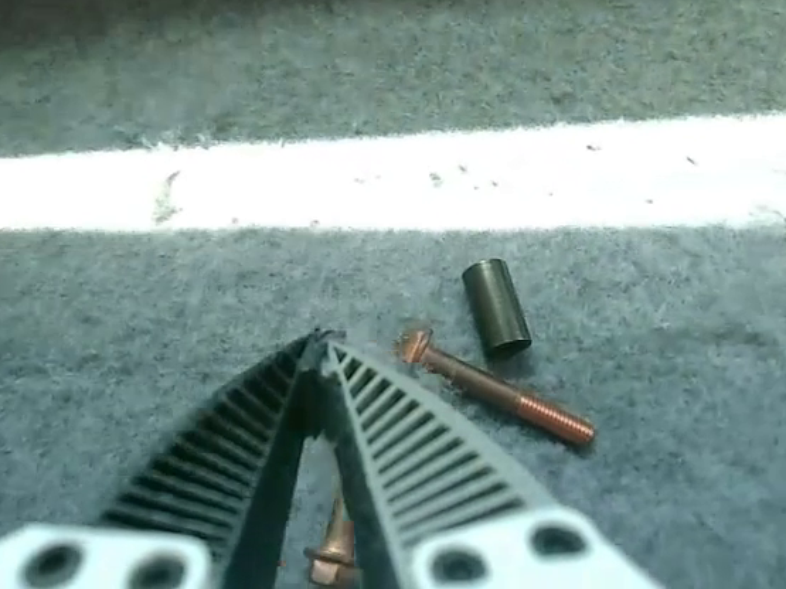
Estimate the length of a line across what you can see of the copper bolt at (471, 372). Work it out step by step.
True size ≈ 7.4 cm
Edges: (401, 337), (593, 433)
Size in pixels = √((593 - 401)² + (433 - 337)²) = 215 px
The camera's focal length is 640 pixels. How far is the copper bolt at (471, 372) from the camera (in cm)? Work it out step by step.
Distance from the camera = focal length × true size / size in pixels = 640 × 7.4 / 215 = 22.0 cm
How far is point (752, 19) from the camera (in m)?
0.32
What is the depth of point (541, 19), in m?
0.33
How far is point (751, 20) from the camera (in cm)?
32.3
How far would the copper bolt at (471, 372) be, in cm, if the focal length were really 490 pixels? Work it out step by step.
Distance from the camera = focal length × true size / size in pixels = 490 × 7.4 / 215 = 16.9 cm
